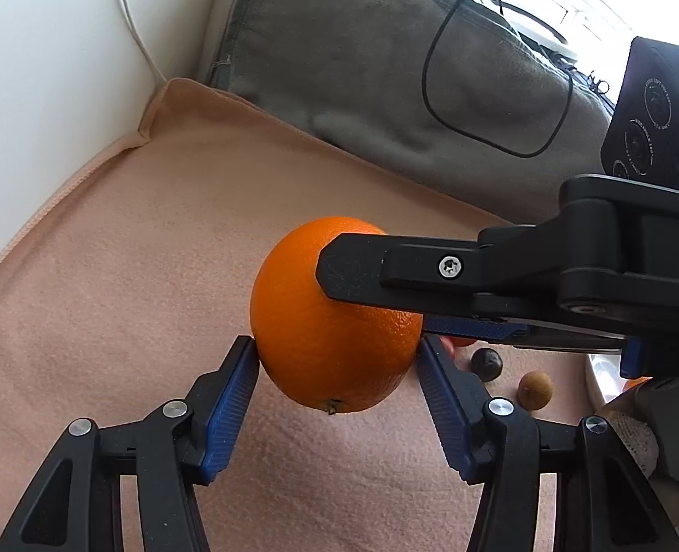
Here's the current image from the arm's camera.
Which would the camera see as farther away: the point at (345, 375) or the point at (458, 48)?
the point at (458, 48)
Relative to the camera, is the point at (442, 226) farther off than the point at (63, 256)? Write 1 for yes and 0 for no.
1
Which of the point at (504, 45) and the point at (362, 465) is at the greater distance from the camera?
the point at (504, 45)
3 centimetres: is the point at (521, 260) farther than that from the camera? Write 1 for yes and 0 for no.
1
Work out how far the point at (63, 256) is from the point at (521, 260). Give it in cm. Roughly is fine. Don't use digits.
twenty-two centimetres
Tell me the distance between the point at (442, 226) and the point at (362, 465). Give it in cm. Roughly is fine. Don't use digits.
twenty-four centimetres
